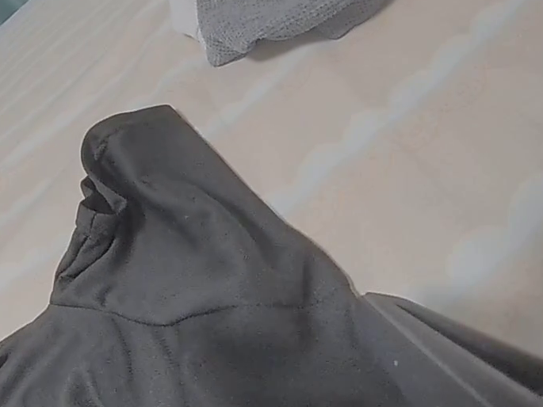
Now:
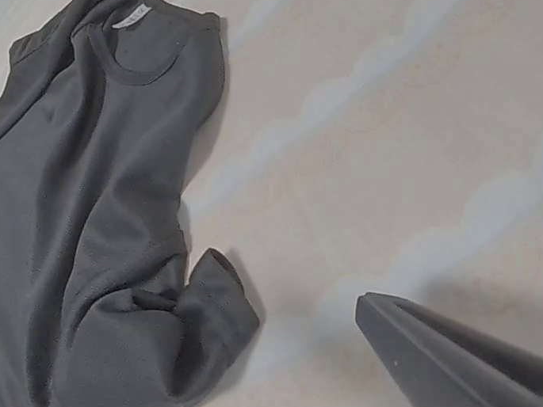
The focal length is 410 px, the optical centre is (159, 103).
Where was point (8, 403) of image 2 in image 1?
out of view
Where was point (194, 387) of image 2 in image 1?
out of view
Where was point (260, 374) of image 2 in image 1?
out of view
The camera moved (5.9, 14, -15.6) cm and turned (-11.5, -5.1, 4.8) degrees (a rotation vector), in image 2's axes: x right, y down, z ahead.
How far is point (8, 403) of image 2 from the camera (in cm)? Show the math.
In image 1: out of view, so can't triangulate
Depth ~ 20.4 cm
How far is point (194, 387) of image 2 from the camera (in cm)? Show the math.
In image 1: out of view, so can't triangulate
Depth ~ 13.1 cm
